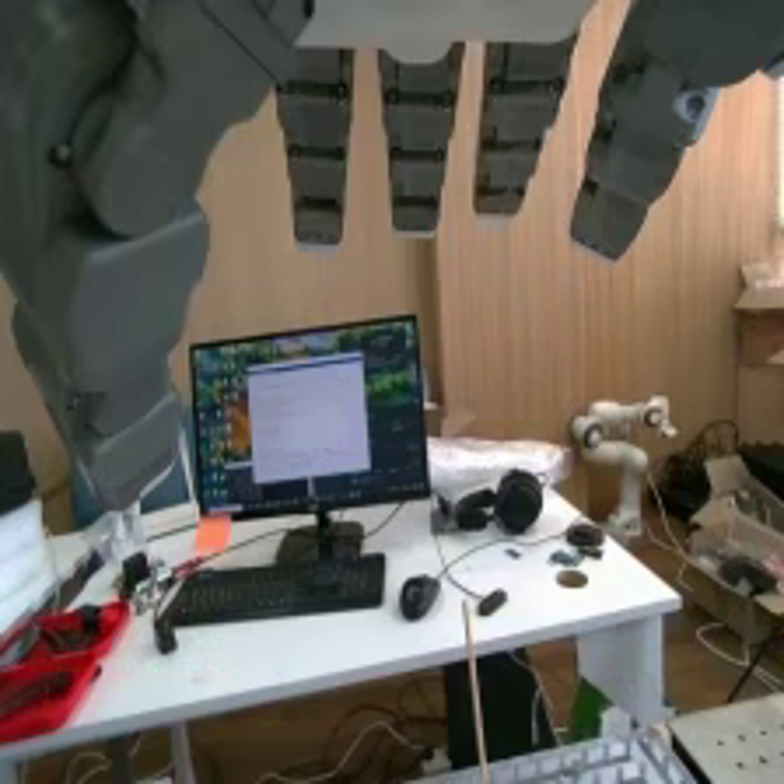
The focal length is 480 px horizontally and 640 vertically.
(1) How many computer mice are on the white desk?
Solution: There is one computer mouse on the desk.
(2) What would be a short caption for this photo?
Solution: Robot hand above a cluttered computer desk
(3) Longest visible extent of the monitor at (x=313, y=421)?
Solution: 53.3cm
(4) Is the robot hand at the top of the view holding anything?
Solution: No, the hand is open and doesn't appear to be holding anything.
